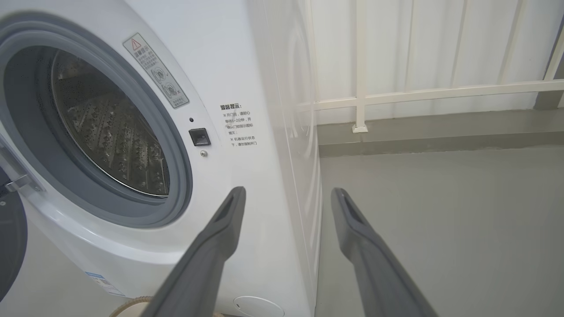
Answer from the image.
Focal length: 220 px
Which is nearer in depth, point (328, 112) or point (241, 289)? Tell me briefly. Point (241, 289) is in front.
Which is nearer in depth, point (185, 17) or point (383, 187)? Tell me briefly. Point (185, 17) is in front.
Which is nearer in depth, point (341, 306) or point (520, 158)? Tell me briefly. Point (341, 306) is in front.
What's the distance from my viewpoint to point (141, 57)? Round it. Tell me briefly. That's 0.22m.
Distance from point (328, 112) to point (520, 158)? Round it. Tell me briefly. Best guess: 0.78m.
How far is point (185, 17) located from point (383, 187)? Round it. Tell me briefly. They're about 0.80m apart.
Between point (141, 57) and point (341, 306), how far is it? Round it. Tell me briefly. ~0.57m
